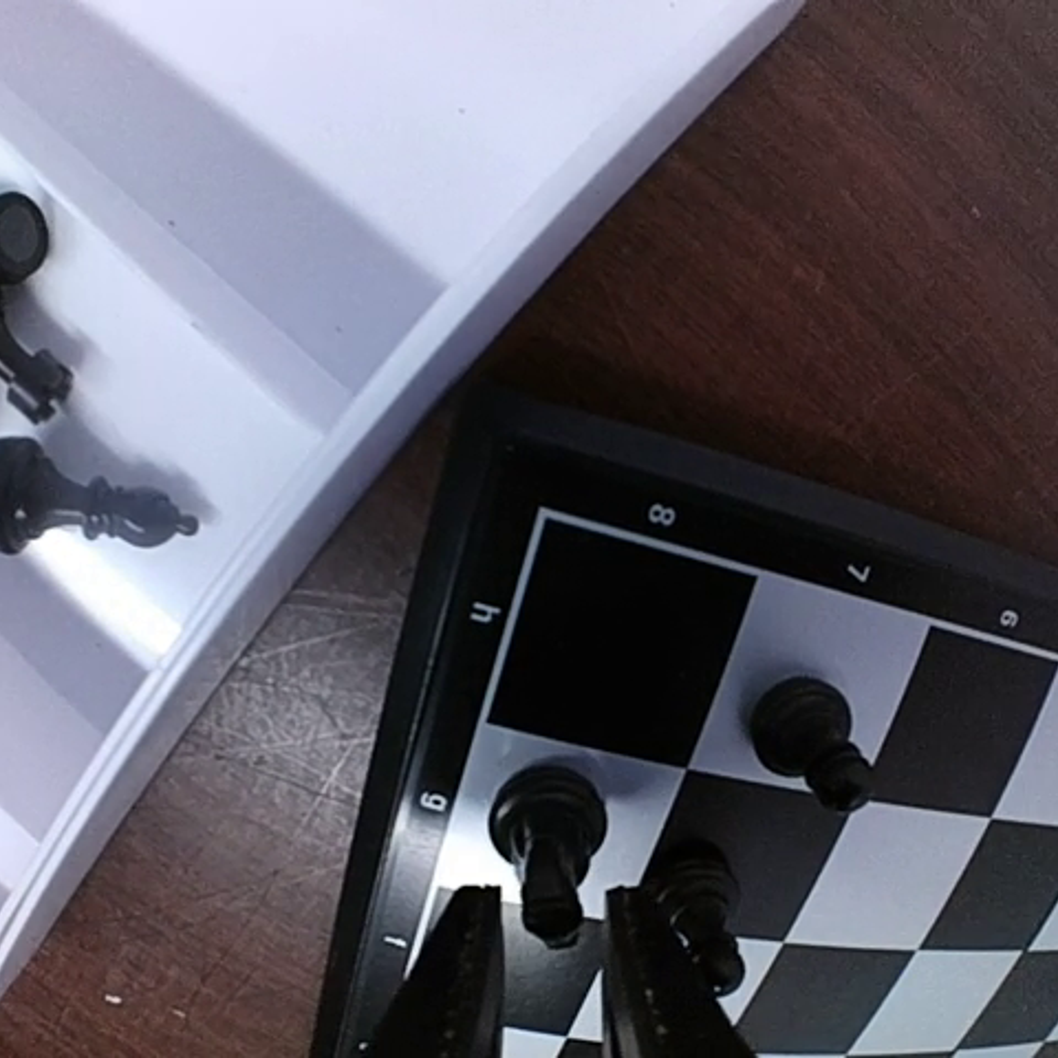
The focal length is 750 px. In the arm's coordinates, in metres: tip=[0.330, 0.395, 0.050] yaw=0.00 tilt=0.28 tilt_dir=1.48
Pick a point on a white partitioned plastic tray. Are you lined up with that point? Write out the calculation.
White partitioned plastic tray: pixel (305, 199)
Where the gripper would land: (552, 923)
Gap right in the image ≈ -0.035 m
Gap up in the image ≈ 0.103 m
Image right, in the arm's axes = (cos(yaw), sin(yaw)) = (cos(0.00), sin(0.00)) = (1.000, 0.000)
Image up, in the arm's axes = (-sin(yaw), cos(yaw)) = (0.000, 1.000)
Move = gap right · image right + gap up · image up = -0.035 · (1.000, 0.000) + 0.103 · (0.000, 1.000) = (-0.035, 0.103) m
New position = tip + move = (0.330, 0.395) + (-0.035, 0.103) = (0.295, 0.498) m
Distance to move = √((-0.035)² + 0.103²) = 0.109 m
Lined up (within 0.02 m)? 0.109 ≥ 0.02, so no
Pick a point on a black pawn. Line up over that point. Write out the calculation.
Black pawn: pixel (552, 814)
Where the gripper would land: (552, 923)
Gap right in the image ≈ 0.001 m
Gap up in the image ≈ 0.010 m
Image right, in the arm's axes = (cos(yaw), sin(yaw)) = (cos(0.00), sin(0.00)) = (1.000, 0.000)
Image up, in the arm's axes = (-sin(yaw), cos(yaw)) = (0.000, 1.000)
Move = gap right · image right + gap up · image up = 0.001 · (1.000, 0.000) + 0.010 · (0.000, 1.000) = (0.001, 0.010) m
New position = tip + move = (0.330, 0.395) + (0.001, 0.010) = (0.331, 0.405) m
Distance to move = √(0.001² + 0.010²) = 0.010 m
Lined up to begin with (within 0.02 m)? 0.010 < 0.02, so yes
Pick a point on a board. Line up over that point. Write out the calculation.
Board: pixel (624, 583)
Where the gripper would land: (552, 923)
Gap right in the image ≈ 0.012 m
Gap up in the image ≈ 0.044 m
Image right, in the arm's axes = (cos(yaw), sin(yaw)) = (cos(0.00), sin(0.00)) = (1.000, 0.000)
Image up, in the arm's axes = (-sin(yaw), cos(yaw)) = (0.000, 1.000)
Move = gap right · image right + gap up · image up = 0.012 · (1.000, 0.000) + 0.044 · (0.000, 1.000) = (0.012, 0.044) m
New position = tip + move = (0.330, 0.395) + (0.012, 0.044) = (0.342, 0.439) m
Distance to move = √(0.012² + 0.044²) = 0.046 m
Lined up to begin with (within 0.02 m)? 0.046 ≥ 0.02, so no
